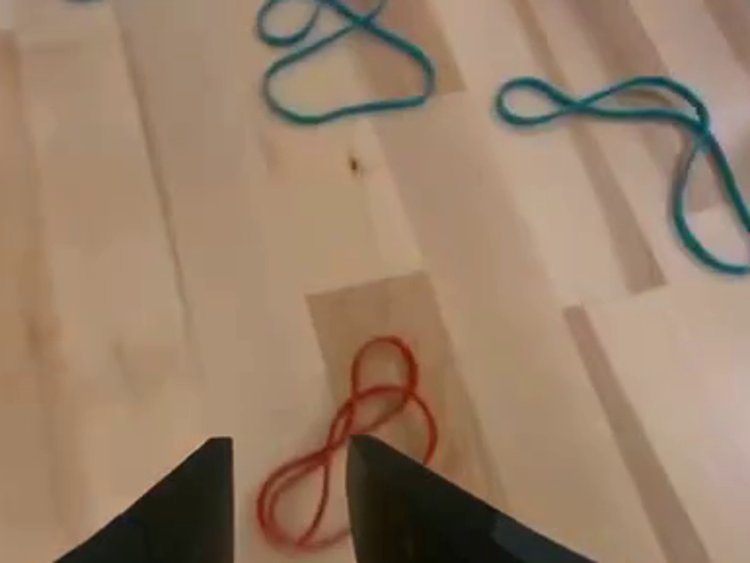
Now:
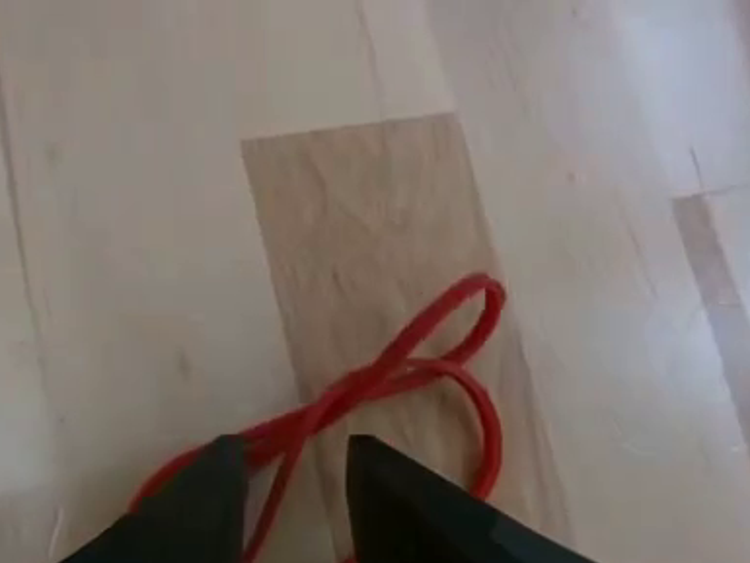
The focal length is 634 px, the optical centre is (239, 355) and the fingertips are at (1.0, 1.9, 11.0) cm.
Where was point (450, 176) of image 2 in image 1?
[426, 309]
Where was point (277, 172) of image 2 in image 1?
[327, 312]
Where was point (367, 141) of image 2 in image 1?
[376, 291]
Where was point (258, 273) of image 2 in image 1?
[317, 372]
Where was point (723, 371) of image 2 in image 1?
[603, 413]
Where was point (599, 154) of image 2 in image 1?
[514, 288]
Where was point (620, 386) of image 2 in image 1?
[535, 423]
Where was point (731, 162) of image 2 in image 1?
[599, 283]
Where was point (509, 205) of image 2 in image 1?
[462, 323]
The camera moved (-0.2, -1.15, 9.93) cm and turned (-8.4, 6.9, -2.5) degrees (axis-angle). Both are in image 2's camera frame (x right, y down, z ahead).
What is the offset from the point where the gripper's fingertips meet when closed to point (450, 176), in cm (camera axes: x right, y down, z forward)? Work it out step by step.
In image 1: (426, 309)
Lens distortion: small
Corrected for the turn = (426, 309) rotated by (8.4, -6.9, 2.5) degrees = (352, 223)
Parallax in x = 352 - 450 = -98 px
Pixels from centre = 352 - 239 = 113 px
Depth = (focal length × move right - pixels from centre × move ahead) / parallax = (634 × (-0.2) - 113 × 9.93) / (-98) = (-126.8 - 1122.09) / (-98) = -1248.89 / (-98) = 12.7 cm
Right of the camera = (x - centre x) × depth / focal length = (450 - 239) × 12.7 / 634 = 4.2 cm
Down from the camera = (y - centre y) × depth / focal length = (176 - 355) × 12.7 / 634 = -3.6 cm
From the fingertips = (right, down, depth) - fingertips = (4.2, -3.6, 12.7) - (1.0, 1.9, 11.0) = (3.2, -5.5, 1.7) cm
Between the fingers? no
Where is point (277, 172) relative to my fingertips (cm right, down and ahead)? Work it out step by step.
In image 1: (327, 312)
Lens distortion: small
Corrected for the turn = (327, 312) rotated by (8.4, -6.9, 2.5) degrees = (255, 220)
Parallax in y = 220 - 172 = 48 px
Pixels from centre = 220 - 355 = -135 px
Depth = (focal length × move down - pixels from centre × move ahead) / parallax = (634 × (-1.15) - (-135) × 9.93) / 48 = (-729.1 - (-1340.55)) / 48 = 611.45 / 48 = 12.7 cm
Right of the camera = (x - centre x) × depth / focal length = (277 - 239) × 12.7 / 634 = 0.8 cm
Down from the camera = (y - centre y) × depth / focal length = (172 - 355) × 12.7 / 634 = -3.7 cm
From the fingertips = (right, down, depth) - fingertips = (0.8, -3.7, 12.7) - (1.0, 1.9, 11.0) = (-0.2, -5.6, 1.7) cm
Between the fingers? no
